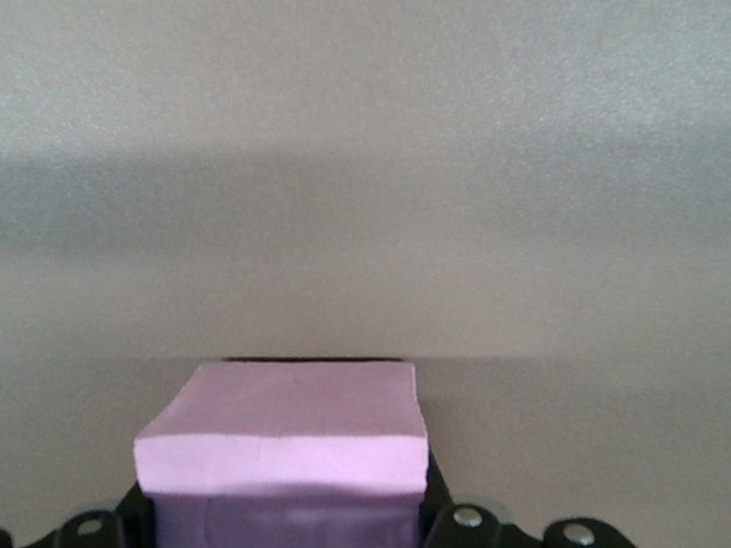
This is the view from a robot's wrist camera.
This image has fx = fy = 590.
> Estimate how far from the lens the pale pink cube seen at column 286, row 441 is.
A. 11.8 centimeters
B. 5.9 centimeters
A
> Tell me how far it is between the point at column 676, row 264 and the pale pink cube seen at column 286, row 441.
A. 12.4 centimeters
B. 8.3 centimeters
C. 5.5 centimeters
A
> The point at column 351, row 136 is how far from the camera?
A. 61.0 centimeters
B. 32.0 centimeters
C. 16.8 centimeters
C
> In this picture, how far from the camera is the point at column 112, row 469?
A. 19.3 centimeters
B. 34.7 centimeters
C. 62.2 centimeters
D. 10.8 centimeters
A
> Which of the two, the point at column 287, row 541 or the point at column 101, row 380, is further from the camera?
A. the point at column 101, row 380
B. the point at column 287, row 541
A
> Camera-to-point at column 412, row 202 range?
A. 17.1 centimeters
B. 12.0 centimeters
A
